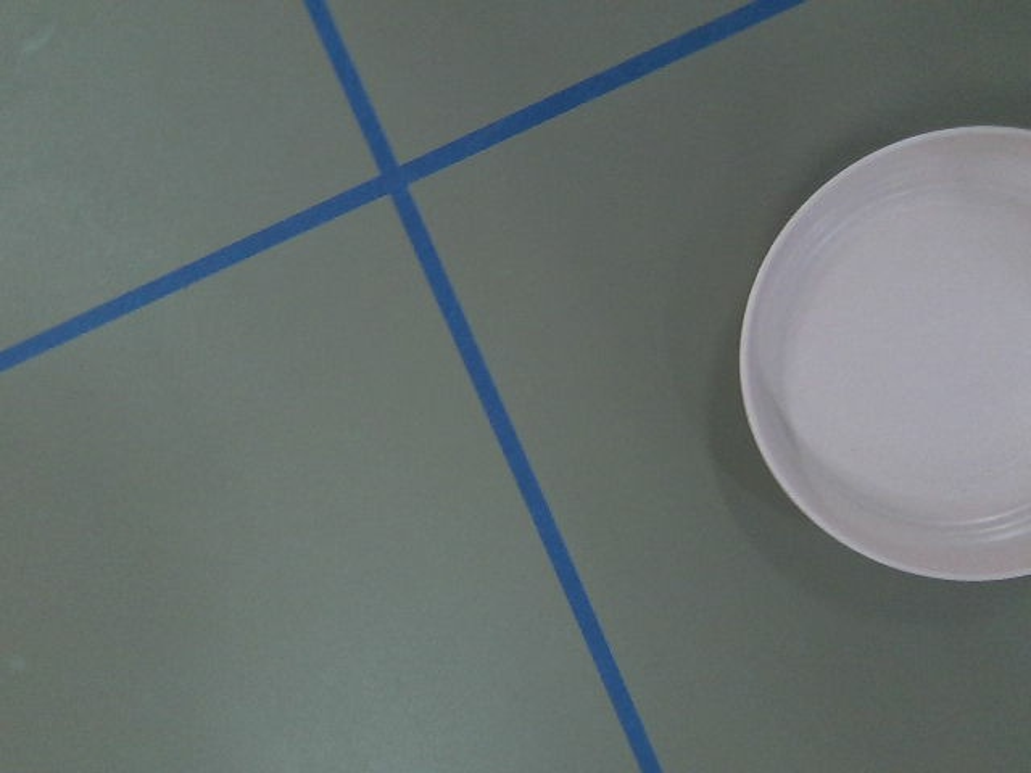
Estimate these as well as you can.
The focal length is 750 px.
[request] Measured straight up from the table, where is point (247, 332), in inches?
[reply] 0.0 inches
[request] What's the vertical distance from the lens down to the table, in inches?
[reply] 14.7 inches
